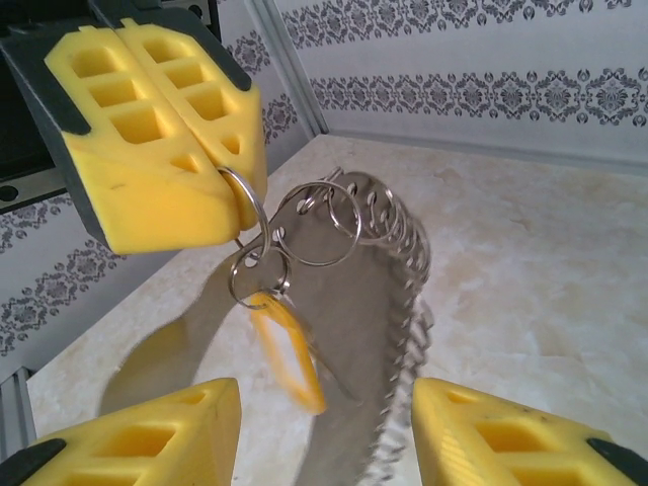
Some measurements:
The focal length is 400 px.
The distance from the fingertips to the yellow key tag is 0.8in.
